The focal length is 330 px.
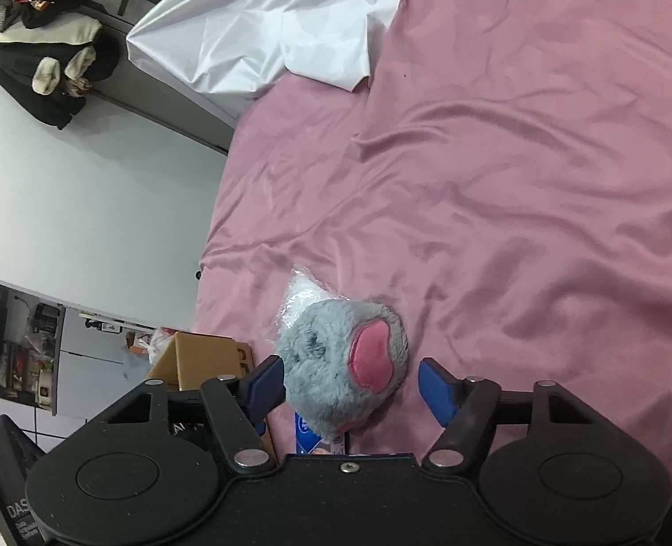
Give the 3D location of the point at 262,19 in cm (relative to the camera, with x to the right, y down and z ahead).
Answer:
(-15.8, -52.5, 52.7)

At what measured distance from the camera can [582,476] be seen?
40 millimetres

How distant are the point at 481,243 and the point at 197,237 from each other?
1462 mm

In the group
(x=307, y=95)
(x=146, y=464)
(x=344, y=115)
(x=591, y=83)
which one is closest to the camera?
(x=146, y=464)

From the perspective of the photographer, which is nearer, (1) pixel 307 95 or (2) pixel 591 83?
(2) pixel 591 83

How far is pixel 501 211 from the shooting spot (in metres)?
0.187

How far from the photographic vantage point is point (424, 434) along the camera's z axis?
19.2 centimetres

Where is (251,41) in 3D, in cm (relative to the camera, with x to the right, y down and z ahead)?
(-17.3, -46.5, 53.1)

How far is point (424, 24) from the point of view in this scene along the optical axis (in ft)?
0.945

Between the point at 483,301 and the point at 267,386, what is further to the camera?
the point at 483,301

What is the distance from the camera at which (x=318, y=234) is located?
0.319m

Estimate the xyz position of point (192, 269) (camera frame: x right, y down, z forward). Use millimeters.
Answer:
(-653, -19, 1415)

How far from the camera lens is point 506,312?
170 millimetres

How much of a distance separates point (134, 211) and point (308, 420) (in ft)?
4.527

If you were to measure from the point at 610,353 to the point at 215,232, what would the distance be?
54.4 cm

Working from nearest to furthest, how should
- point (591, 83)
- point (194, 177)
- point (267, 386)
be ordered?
point (267, 386) < point (591, 83) < point (194, 177)

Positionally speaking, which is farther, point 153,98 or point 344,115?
point 153,98

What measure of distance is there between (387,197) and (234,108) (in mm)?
662

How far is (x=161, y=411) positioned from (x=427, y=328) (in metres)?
0.177

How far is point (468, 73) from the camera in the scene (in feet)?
0.768

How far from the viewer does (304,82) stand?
1.455 feet

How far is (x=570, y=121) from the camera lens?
16.1 centimetres

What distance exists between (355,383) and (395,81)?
11.45 inches
